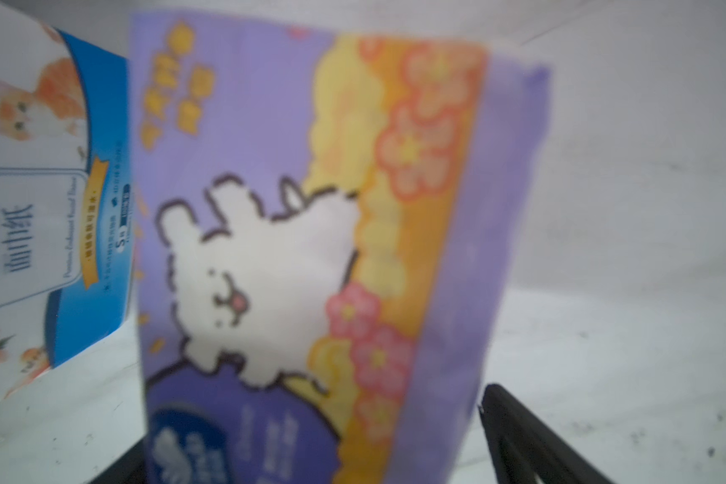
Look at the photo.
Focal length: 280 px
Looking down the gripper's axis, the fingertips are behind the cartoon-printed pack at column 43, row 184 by 3.3 cm.
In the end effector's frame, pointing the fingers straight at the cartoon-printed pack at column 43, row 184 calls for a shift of 10.8 cm left and 6.0 cm up.
